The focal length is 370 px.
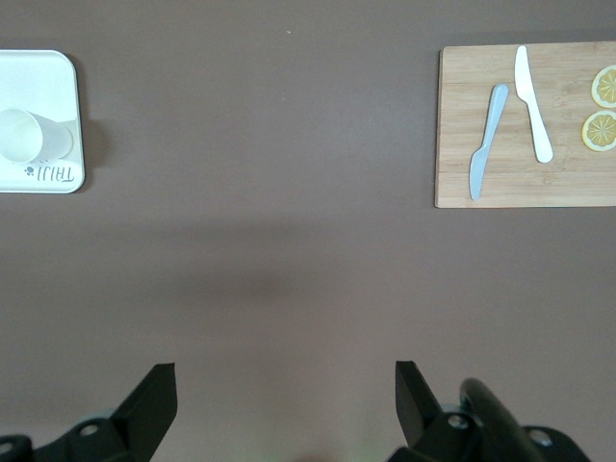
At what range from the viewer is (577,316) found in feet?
2.030

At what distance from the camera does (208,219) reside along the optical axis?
619 mm

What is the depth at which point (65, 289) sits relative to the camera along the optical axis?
25.58 inches

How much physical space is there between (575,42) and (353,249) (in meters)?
0.451

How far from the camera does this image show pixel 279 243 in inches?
24.43

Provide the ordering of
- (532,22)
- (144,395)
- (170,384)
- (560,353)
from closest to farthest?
(144,395) < (170,384) < (532,22) < (560,353)

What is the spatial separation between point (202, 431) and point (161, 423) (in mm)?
642

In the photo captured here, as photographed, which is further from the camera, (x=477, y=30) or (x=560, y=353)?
(x=560, y=353)

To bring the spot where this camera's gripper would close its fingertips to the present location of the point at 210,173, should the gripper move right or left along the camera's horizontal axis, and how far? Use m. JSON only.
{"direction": "left", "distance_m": 0.152}

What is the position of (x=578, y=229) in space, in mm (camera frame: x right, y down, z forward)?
(434, -5, 596)

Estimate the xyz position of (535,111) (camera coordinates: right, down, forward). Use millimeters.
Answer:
(343, -185, 562)

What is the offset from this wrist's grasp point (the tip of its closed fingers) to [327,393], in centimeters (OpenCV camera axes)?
(4.2, 22.6, 49.7)

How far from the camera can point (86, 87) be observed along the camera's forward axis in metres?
0.591

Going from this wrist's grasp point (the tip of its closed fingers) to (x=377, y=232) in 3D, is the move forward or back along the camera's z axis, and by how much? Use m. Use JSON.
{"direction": "forward", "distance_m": 0.447}

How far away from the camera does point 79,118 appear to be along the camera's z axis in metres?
0.598

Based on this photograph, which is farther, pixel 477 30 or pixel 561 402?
pixel 561 402

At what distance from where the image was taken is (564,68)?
0.552m

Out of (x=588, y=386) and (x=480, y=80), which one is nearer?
(x=480, y=80)

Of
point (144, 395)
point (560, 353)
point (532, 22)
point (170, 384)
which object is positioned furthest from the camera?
point (560, 353)

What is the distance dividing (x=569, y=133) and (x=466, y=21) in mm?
232

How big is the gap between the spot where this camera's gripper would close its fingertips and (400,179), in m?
0.481

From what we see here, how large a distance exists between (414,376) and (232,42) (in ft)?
1.907

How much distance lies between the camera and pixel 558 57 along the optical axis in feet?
1.806

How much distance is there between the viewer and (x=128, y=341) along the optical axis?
66.0 centimetres

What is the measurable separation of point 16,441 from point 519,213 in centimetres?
65.3

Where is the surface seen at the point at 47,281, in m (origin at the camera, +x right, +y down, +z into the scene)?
(-0.462, 0.086, 0.649)

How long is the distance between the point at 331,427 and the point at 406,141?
1.699ft
